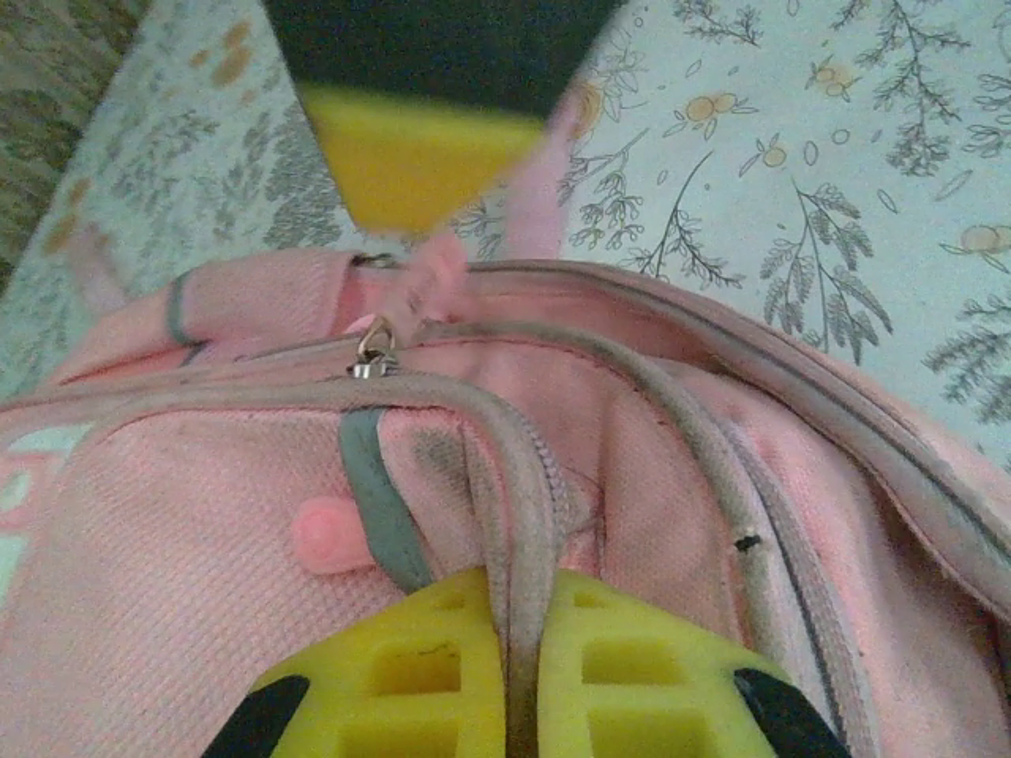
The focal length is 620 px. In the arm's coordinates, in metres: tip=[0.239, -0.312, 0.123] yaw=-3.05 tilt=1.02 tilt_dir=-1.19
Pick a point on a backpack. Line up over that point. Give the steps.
Backpack: pixel (176, 523)
Spot straight below the gripper: (677, 654)
Offset right in the image ≈ -0.074 m
Offset up in the image ≈ 0.020 m
Image right, in the arm's axes = (cos(yaw), sin(yaw)) = (cos(-3.05), sin(-3.05)) = (-0.996, -0.091)
Image up, in the arm's axes = (-sin(yaw), cos(yaw)) = (0.091, -0.996)
Move = offset right * image right + offset up * image up = -0.074 * (-0.996, -0.091) + 0.020 * (0.091, -0.996) = (0.076, -0.013) m
New position = tip + move = (0.239, -0.312) + (0.076, -0.013) = (0.315, -0.325) m
Distance to move = sqrt(0.076^2 + (-0.013)^2) = 0.077 m
Lined up already (within 0.02 m)? 0.077 >= 0.02, so no
